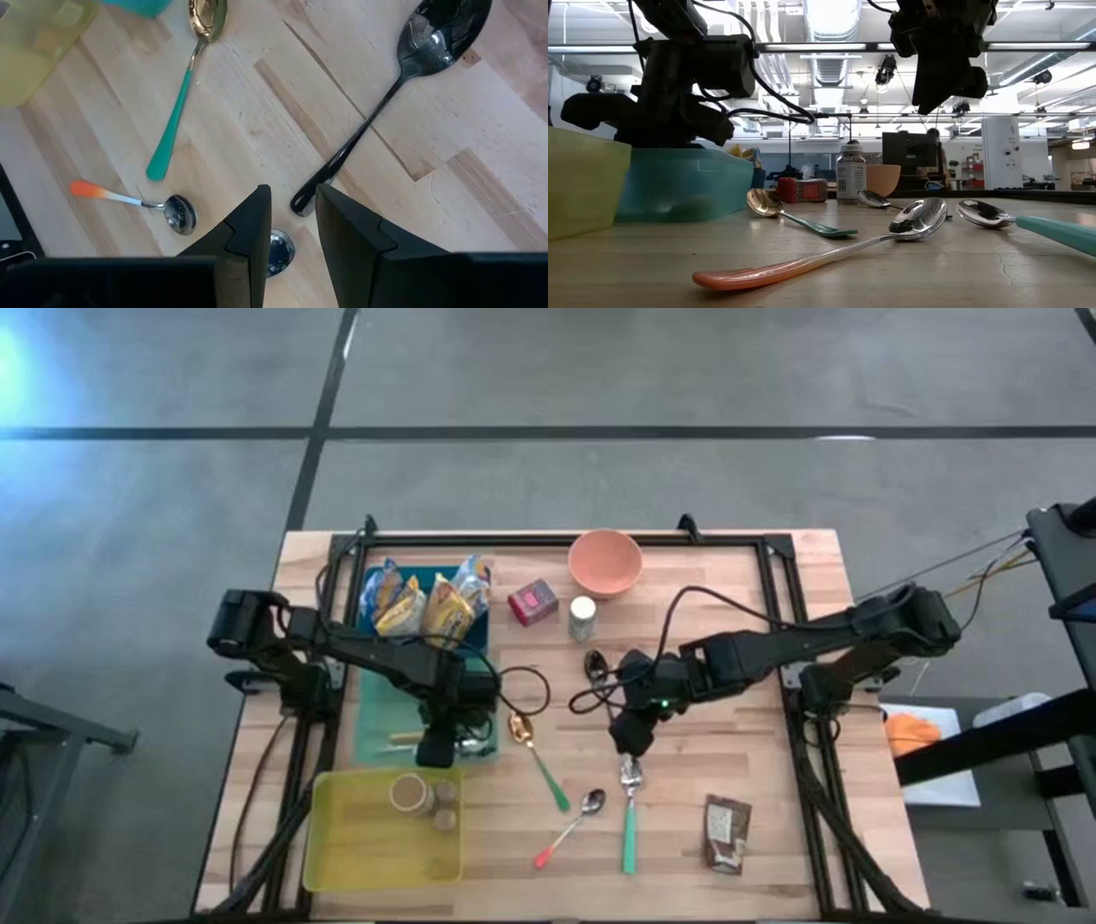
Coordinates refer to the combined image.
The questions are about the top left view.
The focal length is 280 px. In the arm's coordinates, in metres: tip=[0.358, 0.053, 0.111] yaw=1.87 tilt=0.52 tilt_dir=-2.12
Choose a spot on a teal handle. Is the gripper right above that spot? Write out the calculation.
Teal handle: at (185, 85)
Going straight down, the gripper lands at: (338, 179)
Gap right in the picture: about -0.137 m
Gap up in the picture: about 0.083 m
Picture right, in the arm's axes = (cos(yaw), sin(yaw)) = (cos(1.87), sin(1.87)) = (-0.295, 0.956)
Picture up, in the arm's axes = (-sin(yaw), cos(yaw)) = (-0.956, -0.295)
Move = gap right * picture right + gap up * picture up = -0.137 * (-0.295, 0.956) + 0.083 * (-0.956, -0.295) = (-0.039, -0.155) m
Goal = tip + move = (0.358, 0.053) + (-0.039, -0.155) = (0.319, -0.102) m
Distance to move = sqrt((-0.039)^2 + (-0.155)^2) = 0.160 m
Lined up (within 0.02 m)? 0.160 >= 0.02, so no
